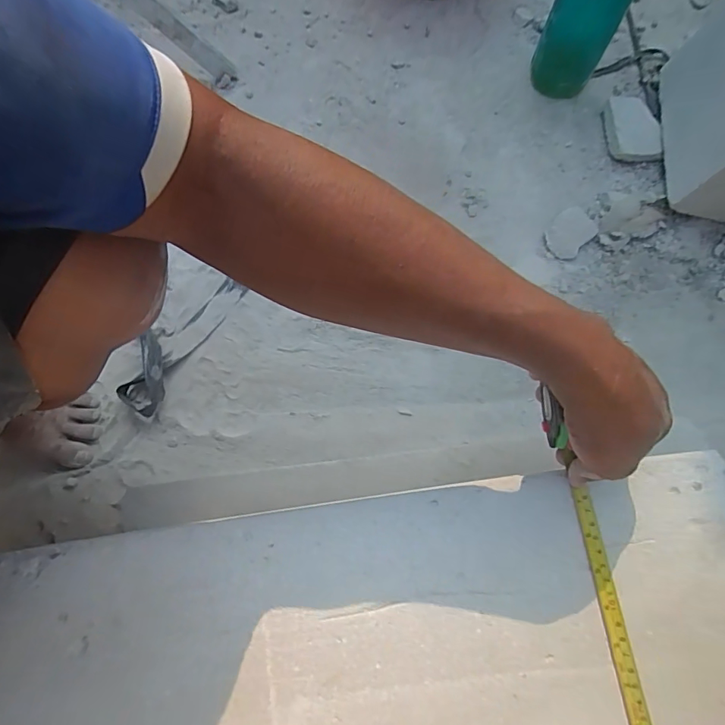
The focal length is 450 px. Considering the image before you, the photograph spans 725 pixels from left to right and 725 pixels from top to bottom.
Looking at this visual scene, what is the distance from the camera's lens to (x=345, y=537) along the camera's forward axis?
356 mm

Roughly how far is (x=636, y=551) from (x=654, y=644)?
64 millimetres

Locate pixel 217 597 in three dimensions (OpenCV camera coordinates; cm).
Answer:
(-11.1, 17.9, 34.7)

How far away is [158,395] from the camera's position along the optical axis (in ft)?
1.95

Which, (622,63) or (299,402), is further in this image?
(622,63)

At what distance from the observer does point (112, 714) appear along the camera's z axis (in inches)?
12.99

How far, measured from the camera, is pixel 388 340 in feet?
2.03

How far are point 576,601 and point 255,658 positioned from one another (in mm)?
243

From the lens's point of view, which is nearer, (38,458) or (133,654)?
(133,654)

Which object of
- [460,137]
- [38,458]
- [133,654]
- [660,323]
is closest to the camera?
[133,654]

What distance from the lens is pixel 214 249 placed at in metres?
0.24

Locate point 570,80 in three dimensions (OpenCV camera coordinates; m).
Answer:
(0.335, -0.453, 0.732)

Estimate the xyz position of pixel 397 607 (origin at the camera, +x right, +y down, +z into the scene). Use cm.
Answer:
(2.7, 18.4, 34.2)

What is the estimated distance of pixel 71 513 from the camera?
21.92 inches

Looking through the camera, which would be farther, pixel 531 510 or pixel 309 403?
pixel 309 403

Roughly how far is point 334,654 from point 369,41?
0.89m

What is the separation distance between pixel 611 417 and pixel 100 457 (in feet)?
1.88

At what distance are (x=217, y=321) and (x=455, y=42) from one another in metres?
0.59

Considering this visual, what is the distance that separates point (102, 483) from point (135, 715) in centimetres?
30.2

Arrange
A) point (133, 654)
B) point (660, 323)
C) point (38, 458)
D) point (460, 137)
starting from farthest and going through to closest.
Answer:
1. point (460, 137)
2. point (660, 323)
3. point (38, 458)
4. point (133, 654)

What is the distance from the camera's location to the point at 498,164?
694 millimetres

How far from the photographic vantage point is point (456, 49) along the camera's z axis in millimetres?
734

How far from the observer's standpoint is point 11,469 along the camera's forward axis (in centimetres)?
56.3
